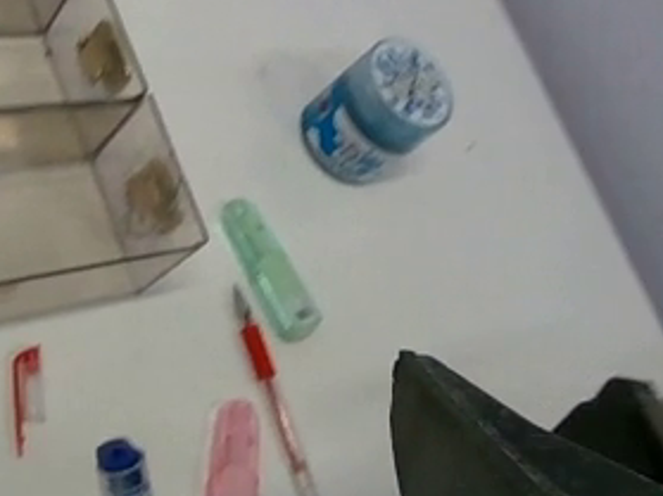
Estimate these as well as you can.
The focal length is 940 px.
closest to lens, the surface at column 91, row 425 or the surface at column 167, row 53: The surface at column 91, row 425
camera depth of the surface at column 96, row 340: 0.443 metres
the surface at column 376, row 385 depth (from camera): 0.544 metres
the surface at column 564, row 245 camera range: 0.716 metres
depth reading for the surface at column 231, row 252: 0.518 metres
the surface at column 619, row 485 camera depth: 0.094 metres
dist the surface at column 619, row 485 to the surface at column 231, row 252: 0.433 metres
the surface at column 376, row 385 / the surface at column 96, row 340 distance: 0.175 metres
